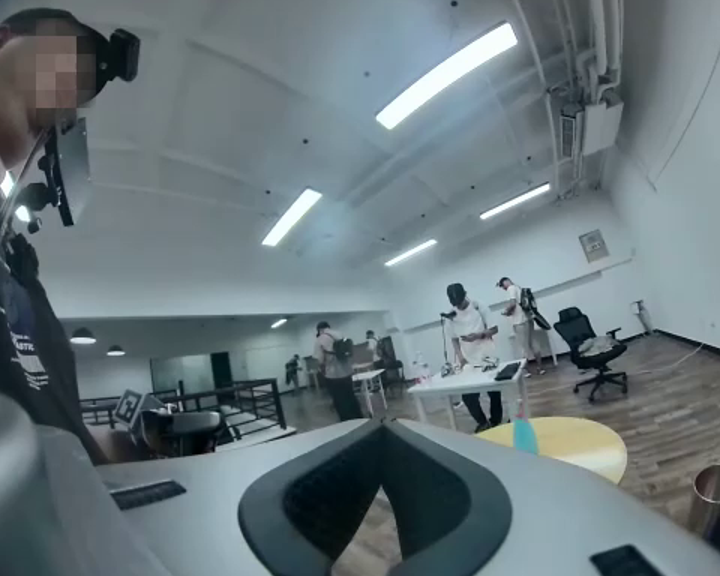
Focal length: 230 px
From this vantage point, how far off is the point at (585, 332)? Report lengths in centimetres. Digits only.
228.4
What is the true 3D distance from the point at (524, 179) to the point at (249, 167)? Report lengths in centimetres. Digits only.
466.1
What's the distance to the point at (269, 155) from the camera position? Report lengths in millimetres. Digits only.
2985
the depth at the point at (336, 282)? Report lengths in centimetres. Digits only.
590.7
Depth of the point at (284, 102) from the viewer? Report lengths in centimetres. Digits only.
230.2
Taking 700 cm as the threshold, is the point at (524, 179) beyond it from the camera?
no
